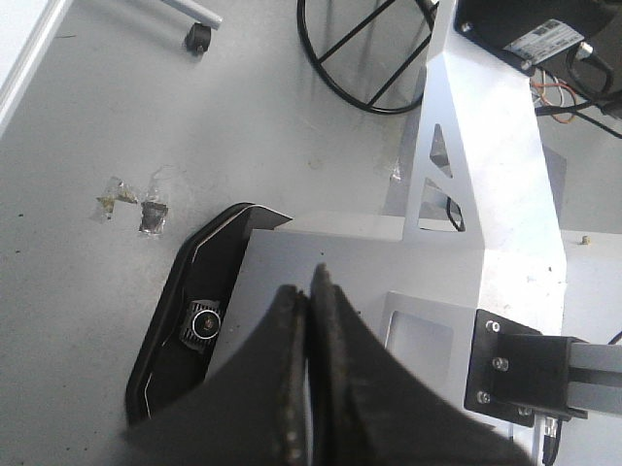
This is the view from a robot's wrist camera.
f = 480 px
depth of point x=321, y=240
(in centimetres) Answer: 74.3
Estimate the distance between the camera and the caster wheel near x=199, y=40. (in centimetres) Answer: 110.9
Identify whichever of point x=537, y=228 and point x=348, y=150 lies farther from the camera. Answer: point x=348, y=150
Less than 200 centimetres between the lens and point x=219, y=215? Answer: Yes
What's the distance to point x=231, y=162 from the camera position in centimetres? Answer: 112.6
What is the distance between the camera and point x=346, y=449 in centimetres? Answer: 6.5
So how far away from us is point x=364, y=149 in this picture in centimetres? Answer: 132.3
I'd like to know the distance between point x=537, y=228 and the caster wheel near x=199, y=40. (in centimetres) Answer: 87.6
